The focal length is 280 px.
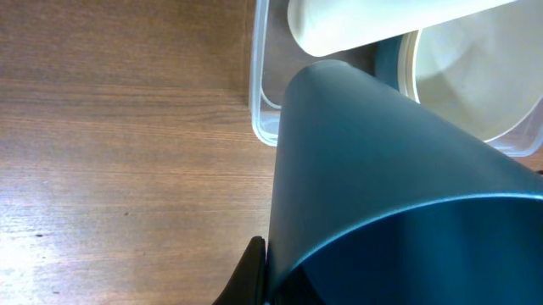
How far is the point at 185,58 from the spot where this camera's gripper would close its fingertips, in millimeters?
243

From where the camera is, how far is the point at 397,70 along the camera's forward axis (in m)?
0.271

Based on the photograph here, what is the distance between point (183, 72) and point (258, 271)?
258mm

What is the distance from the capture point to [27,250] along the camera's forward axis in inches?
11.77

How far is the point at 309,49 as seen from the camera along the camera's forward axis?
28.1 cm

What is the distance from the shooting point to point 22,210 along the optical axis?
0.286m

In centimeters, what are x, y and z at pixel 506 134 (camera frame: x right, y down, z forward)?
(26.0, -2.1, 30.2)

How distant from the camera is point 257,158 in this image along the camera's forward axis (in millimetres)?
329

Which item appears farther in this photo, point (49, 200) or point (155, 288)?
point (155, 288)

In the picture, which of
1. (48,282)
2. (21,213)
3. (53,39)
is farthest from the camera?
(48,282)

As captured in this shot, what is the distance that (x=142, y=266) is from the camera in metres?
0.335

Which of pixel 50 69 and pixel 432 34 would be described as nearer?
pixel 50 69

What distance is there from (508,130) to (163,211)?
1.276 feet

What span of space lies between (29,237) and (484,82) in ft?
1.777

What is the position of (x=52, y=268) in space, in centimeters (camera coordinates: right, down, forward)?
(-25.2, 13.2, 31.1)

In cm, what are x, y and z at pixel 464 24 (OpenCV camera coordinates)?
(21.5, -14.4, 30.5)

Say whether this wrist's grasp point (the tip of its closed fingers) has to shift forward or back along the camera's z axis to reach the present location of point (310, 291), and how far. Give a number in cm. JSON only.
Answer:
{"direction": "back", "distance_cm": 3.6}

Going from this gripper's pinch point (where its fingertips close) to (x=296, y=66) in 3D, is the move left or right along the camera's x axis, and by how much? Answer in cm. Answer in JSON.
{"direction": "right", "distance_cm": 2.8}

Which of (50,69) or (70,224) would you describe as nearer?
(50,69)

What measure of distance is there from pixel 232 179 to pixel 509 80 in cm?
33.2

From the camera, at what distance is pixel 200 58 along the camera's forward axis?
0.283 metres

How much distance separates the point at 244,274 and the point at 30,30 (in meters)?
0.309

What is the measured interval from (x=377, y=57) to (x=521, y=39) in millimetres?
145

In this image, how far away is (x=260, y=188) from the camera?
0.342m

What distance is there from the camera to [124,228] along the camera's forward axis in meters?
0.317

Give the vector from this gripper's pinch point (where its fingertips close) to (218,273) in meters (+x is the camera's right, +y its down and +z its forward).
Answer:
(-0.070, 0.125, 0.268)

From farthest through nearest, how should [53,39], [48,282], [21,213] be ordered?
1. [48,282]
2. [21,213]
3. [53,39]
